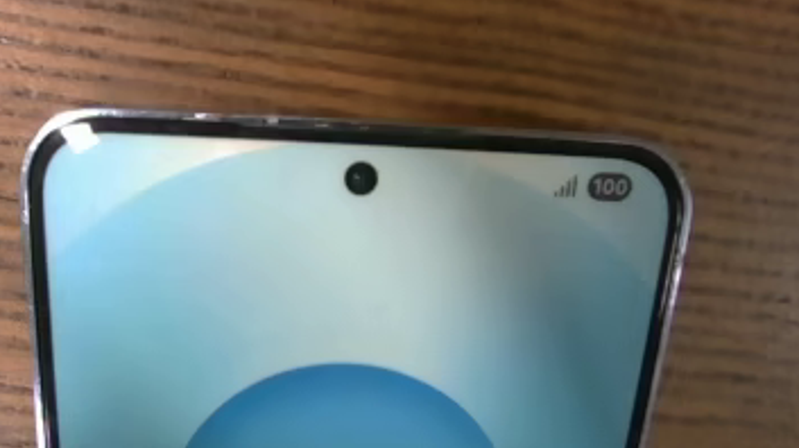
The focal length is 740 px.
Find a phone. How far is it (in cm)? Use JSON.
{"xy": [349, 304], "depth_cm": 7.7}
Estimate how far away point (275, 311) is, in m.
0.077
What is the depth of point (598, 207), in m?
0.076
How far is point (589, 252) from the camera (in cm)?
7.7
